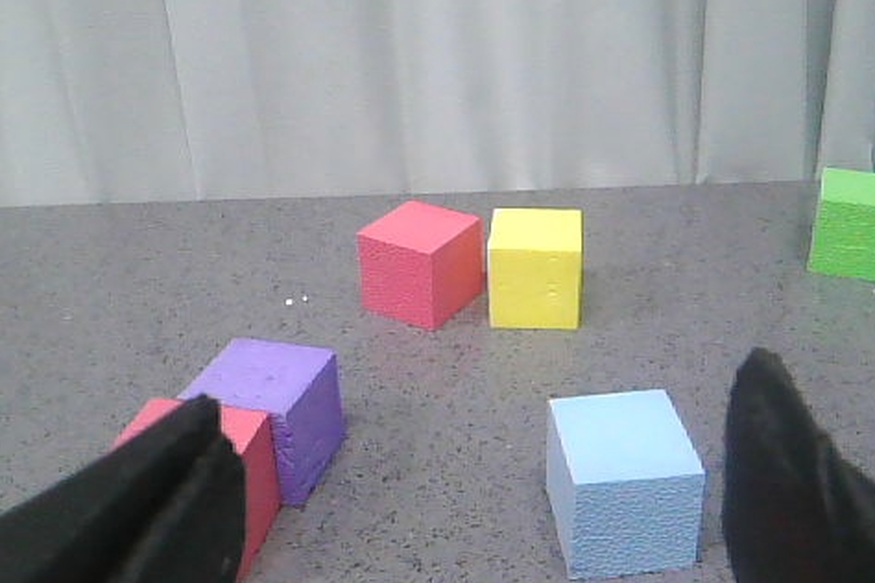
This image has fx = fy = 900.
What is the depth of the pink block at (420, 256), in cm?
63.4
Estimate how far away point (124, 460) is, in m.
0.088
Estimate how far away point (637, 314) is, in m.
0.623
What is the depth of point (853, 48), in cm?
76.3
